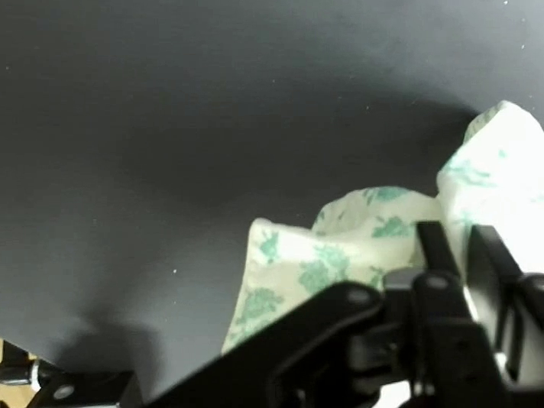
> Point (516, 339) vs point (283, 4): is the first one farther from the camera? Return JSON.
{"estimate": false}
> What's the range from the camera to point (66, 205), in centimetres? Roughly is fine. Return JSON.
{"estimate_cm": 42}
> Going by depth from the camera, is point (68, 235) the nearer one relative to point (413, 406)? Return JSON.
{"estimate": false}
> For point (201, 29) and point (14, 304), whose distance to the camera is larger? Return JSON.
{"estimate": "point (14, 304)"}
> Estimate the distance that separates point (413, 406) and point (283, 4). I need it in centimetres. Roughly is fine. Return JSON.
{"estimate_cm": 30}
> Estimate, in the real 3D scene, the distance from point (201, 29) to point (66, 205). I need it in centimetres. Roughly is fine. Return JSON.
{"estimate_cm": 16}
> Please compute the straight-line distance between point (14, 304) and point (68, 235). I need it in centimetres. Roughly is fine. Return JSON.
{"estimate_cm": 8}
